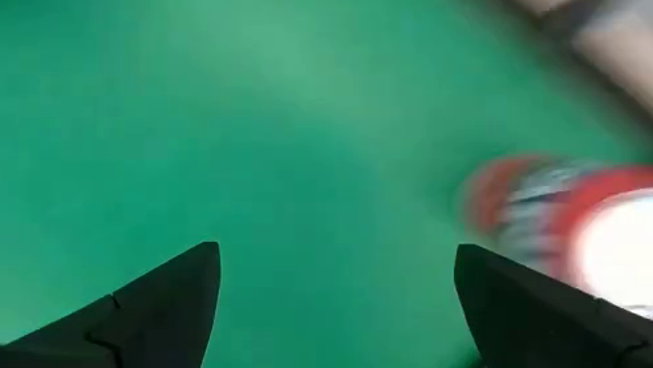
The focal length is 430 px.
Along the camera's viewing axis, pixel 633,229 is 19.9 cm out.
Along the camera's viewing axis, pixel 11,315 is 29.4 cm out.
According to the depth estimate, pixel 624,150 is 29.0 cm from the camera.
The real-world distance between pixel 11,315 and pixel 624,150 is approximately 43.7 cm.
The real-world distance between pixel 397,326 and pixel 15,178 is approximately 28.5 cm.
